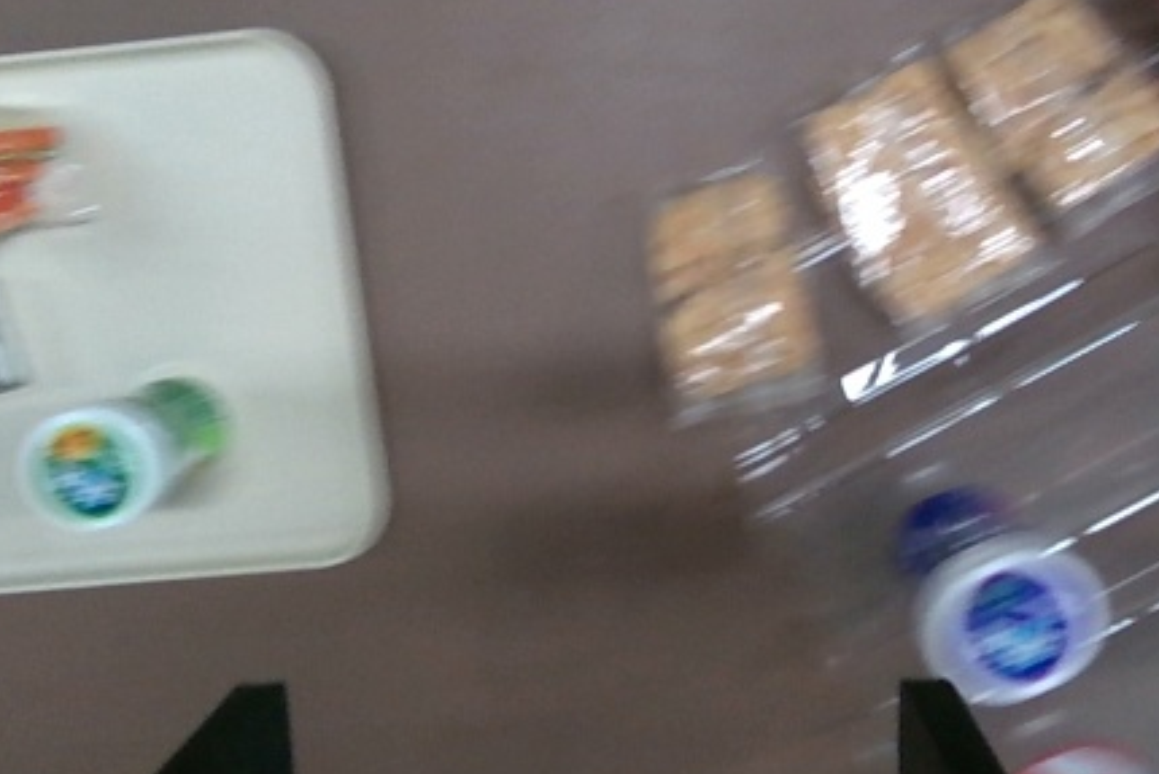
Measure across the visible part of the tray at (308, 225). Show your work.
Real size ≈ 27.2 cm
Edges: (49, 52), (95, 584)
Apparent size = √((95 − 49)² + (584 − 52)²) = 534 px
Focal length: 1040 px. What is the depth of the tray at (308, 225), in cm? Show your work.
Distance from the camera = focal length × real size ÷ apparent size = 1040 × 27.2 ÷ 534 = 53.0 cm
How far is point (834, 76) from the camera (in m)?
0.498
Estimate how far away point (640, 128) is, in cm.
50.3
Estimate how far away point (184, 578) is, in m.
0.541
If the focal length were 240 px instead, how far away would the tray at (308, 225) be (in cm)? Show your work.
Distance from the camera = focal length × real size ÷ apparent size = 240 × 27.2 ÷ 534 = 12.2 cm
